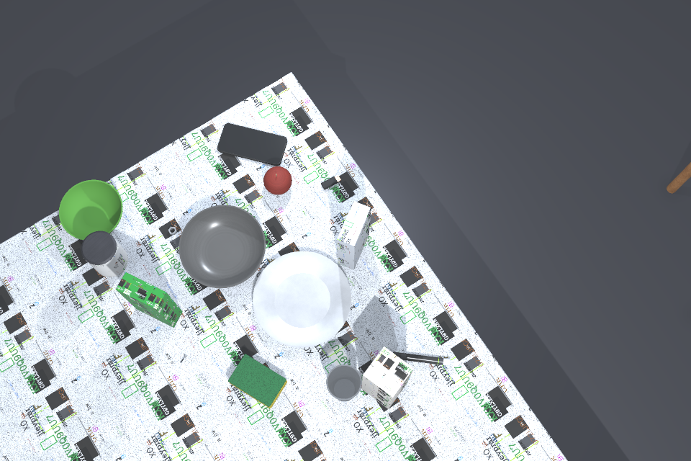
Query: Depth to the cup at x=344, y=382, please.
A: 0.88m
B: 1.89m
Result: B
Query: What distance separates the phone at x=252, y=144 from the camera?
A: 6.15m
B: 2.04m
C: 3.54m
D: 1.18m
Result: B
Query: The can at x=104, y=253 is how far from the camera?
A: 1.01m
B: 1.86m
C: 0.55m
D: 3.43m
Result: B
Query: Is the point at x=124, y=446 more distant from the camera than 3.5m?
A: Yes
B: No
Result: B
Query: How far is the box at x=149, y=300 from me, looking through this camera?
A: 1.76m
B: 5.67m
C: 3.15m
D: 0.98m
Result: A
Query: Along the viewing direction, how far away is the point at x=189, y=269?
A: 0.36m
B: 0.64m
C: 1.93m
D: 1.11m
Result: C
